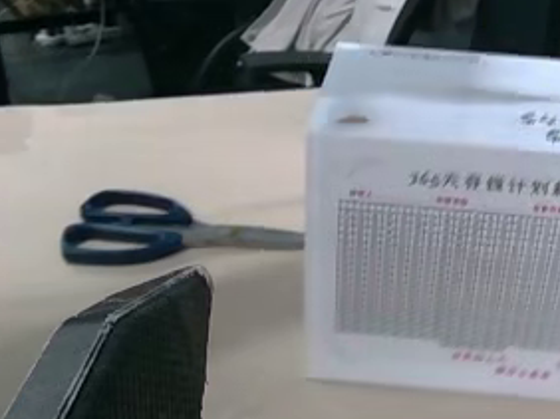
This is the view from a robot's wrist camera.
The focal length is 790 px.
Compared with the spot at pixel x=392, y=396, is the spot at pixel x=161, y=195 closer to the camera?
No.
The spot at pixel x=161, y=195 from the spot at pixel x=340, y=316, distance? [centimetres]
Approx. 21.9 cm.
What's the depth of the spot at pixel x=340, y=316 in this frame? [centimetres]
Approx. 39.5 cm.
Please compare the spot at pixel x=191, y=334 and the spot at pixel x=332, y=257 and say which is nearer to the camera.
The spot at pixel x=191, y=334.
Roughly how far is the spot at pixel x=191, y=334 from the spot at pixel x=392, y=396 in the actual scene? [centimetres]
Approx. 34.0 cm.
